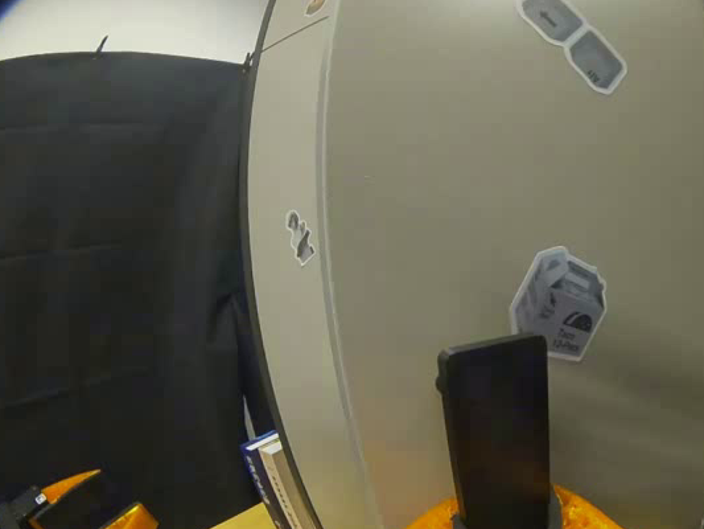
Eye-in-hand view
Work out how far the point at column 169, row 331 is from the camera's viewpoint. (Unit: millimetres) 995
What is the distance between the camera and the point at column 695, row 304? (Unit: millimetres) 116
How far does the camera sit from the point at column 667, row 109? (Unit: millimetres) 121
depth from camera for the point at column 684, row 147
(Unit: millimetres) 119
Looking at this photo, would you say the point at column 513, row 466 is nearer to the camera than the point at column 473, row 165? yes
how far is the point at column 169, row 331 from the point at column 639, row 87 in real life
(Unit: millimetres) 1073
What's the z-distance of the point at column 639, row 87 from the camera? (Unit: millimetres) 126
